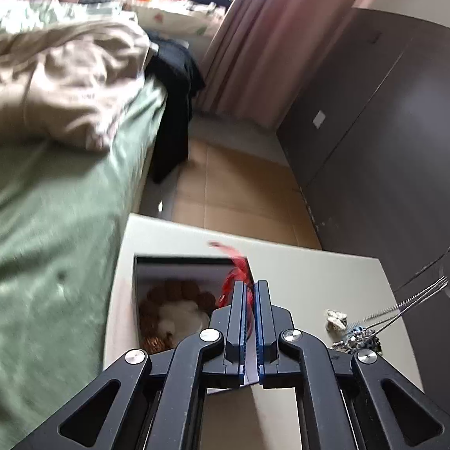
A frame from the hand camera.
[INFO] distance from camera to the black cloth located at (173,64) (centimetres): 58.6
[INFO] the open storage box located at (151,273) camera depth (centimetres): 19.7
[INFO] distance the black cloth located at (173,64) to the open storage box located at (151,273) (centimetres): 67.1
